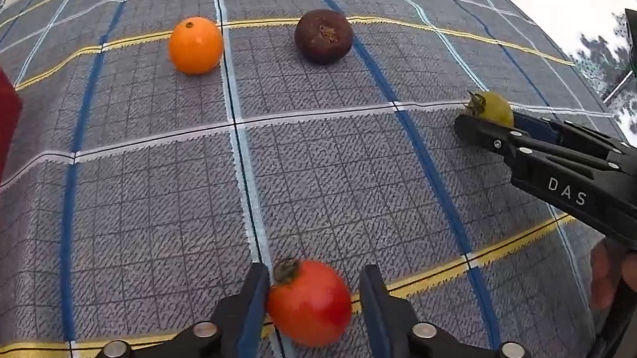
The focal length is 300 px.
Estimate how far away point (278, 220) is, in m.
0.145
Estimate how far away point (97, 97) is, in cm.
16.4
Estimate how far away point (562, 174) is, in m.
0.100
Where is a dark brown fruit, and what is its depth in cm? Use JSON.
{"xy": [323, 36], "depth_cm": 18.8}
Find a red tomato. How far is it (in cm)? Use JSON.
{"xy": [309, 301], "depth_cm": 10.4}
